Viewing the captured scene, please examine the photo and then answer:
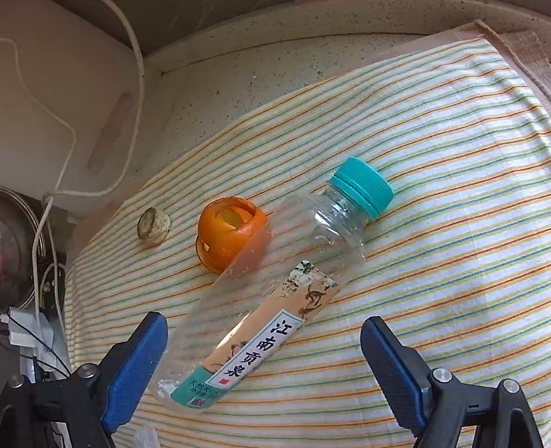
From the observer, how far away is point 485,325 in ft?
0.331

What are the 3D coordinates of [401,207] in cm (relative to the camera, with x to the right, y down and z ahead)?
(7.0, -1.0, 14.2)

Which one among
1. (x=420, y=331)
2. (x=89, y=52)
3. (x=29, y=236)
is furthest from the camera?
(x=29, y=236)

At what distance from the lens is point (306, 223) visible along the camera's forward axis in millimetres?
124

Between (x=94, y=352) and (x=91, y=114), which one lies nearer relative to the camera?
(x=94, y=352)

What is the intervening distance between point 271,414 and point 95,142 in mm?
422

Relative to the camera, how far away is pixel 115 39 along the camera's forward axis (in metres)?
0.315

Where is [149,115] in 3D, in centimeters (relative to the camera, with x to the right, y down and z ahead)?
(-19.3, -17.2, 37.8)

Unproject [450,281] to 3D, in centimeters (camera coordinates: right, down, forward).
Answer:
(8.9, 2.8, 11.8)

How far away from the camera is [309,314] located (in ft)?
0.425

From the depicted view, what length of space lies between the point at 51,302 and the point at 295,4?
24.10 inches

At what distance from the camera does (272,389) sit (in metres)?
0.154

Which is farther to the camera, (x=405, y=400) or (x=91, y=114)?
(x=91, y=114)

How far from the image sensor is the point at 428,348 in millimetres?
114

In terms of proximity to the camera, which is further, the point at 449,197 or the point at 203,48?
the point at 203,48

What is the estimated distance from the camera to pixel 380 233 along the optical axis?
0.479 ft

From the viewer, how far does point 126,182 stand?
0.343 metres

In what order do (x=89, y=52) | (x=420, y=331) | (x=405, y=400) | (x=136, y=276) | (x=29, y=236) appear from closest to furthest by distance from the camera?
(x=405, y=400) → (x=420, y=331) → (x=136, y=276) → (x=89, y=52) → (x=29, y=236)

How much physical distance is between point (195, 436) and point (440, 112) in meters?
0.300

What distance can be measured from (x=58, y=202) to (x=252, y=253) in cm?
36.2

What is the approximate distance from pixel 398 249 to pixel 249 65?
0.274 metres

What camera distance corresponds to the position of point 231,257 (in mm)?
168

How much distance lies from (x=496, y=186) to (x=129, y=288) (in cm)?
31.9
